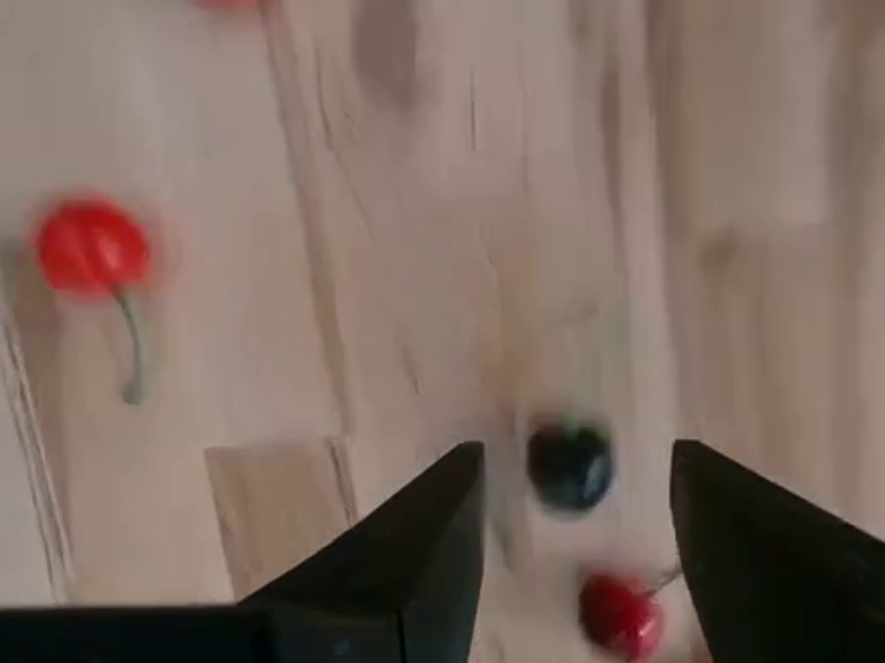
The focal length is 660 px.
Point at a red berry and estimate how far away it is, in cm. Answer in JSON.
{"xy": [623, 619], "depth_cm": 17.8}
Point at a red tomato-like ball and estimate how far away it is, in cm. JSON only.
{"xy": [94, 251], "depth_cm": 15.6}
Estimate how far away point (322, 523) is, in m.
0.189
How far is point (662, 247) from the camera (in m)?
0.177
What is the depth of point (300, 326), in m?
0.179
